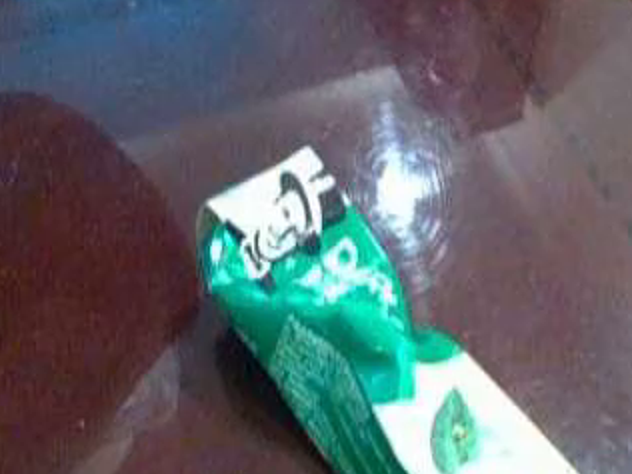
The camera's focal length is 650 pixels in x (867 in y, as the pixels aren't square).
Comparing how far the surface at (249,95) and the surface at (447,305) are from the camera, the farther is the surface at (249,95).
The z-distance from the camera to the surface at (213,143) is 35.6 cm.
From the viewpoint of this photo, the surface at (173,195) is 33.4 cm away.
Between the surface at (491,323) and the surface at (583,169), the one that lies farther from the camera is the surface at (583,169).
The camera sees the surface at (571,219) at a depth of 33.2 cm.
The segment joining the surface at (447,305) and the surface at (249,95) has a length of 15.1 cm.
The surface at (213,143) and the surface at (583,169) sit about 20.3 cm from each other.
The distance of the surface at (571,219) from the surface at (491,323) is about 7.4 cm.
